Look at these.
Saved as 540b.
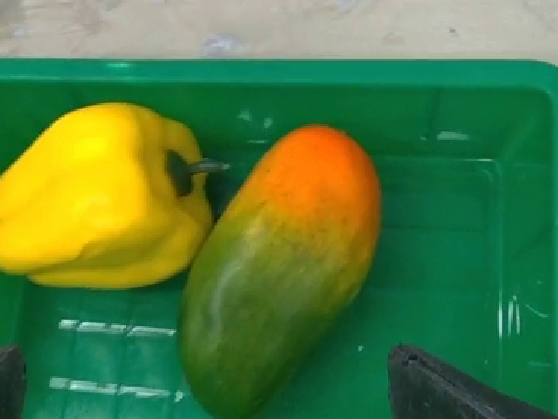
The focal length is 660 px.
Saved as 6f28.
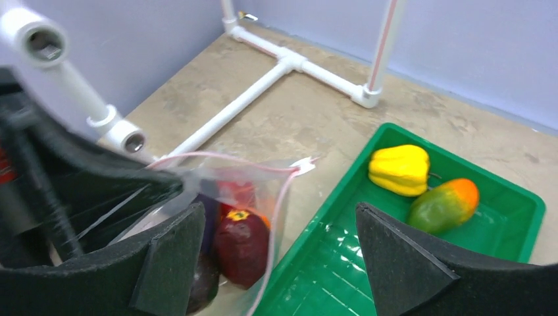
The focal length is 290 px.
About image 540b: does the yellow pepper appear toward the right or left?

left

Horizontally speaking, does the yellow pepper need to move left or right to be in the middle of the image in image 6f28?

left

